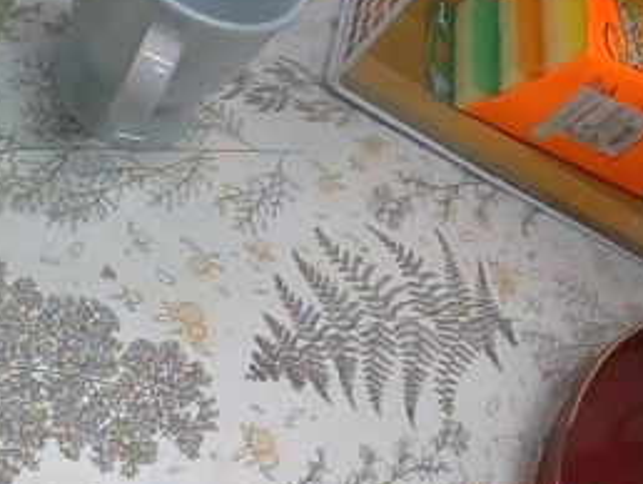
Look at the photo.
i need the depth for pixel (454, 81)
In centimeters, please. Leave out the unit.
53.1
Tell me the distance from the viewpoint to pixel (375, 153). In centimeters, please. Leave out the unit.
50.2
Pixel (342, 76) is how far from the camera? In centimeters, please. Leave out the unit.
50.0
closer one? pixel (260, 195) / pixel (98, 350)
pixel (98, 350)
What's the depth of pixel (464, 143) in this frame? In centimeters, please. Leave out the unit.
52.2
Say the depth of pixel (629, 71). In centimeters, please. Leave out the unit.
49.8
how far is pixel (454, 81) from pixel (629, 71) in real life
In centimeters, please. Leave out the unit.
8.7
